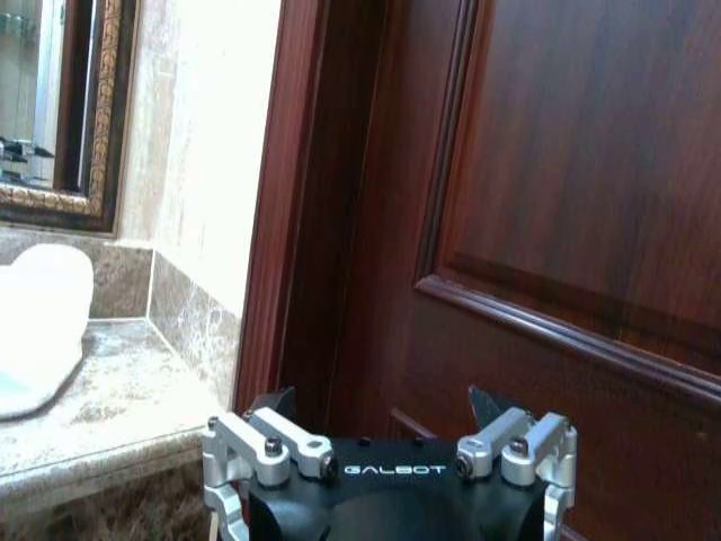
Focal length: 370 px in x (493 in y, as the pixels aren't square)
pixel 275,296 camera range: 0.477 meters
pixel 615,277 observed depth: 0.319 meters
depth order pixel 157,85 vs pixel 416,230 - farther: pixel 157,85
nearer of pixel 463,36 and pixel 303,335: pixel 463,36
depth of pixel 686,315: 0.287 meters
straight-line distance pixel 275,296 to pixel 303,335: 0.057 meters
